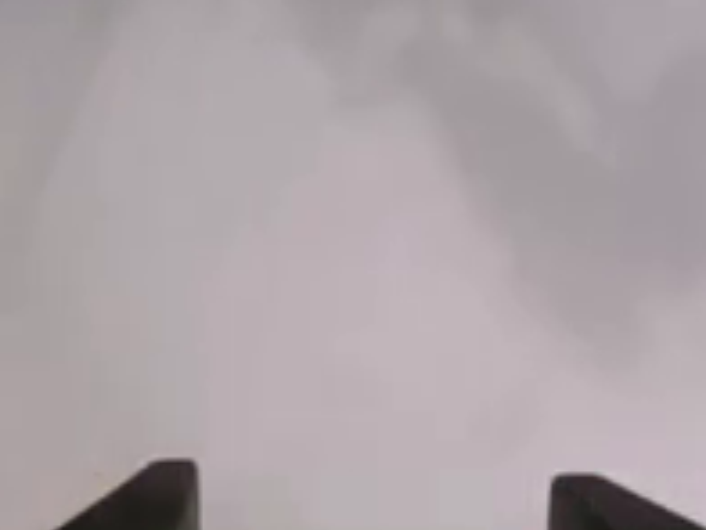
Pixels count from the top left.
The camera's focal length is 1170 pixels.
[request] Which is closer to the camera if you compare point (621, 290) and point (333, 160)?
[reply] point (621, 290)
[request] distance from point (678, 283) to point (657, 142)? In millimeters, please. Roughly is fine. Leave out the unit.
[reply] 65
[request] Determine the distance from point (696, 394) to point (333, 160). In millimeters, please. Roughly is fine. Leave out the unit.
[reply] 185
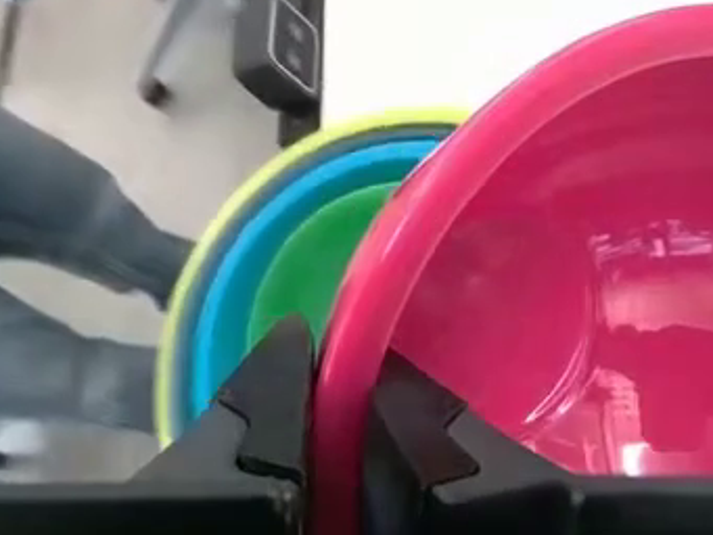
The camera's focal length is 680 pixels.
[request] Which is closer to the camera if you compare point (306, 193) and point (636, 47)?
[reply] point (636, 47)
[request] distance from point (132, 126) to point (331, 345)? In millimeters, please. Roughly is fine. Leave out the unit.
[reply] 1583
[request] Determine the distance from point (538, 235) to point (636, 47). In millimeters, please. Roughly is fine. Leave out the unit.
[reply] 45
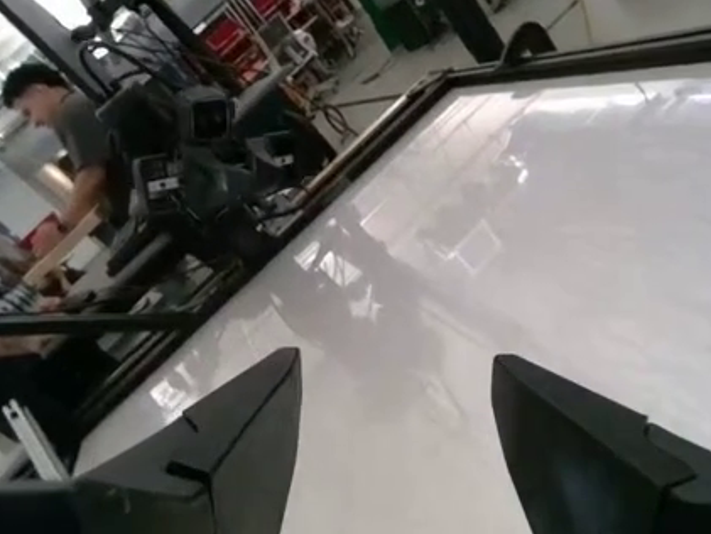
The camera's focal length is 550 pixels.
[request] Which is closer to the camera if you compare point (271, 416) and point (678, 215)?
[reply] point (271, 416)
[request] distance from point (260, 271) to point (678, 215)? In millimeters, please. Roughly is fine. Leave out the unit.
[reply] 536
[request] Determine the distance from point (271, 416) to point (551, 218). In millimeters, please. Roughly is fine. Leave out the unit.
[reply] 333
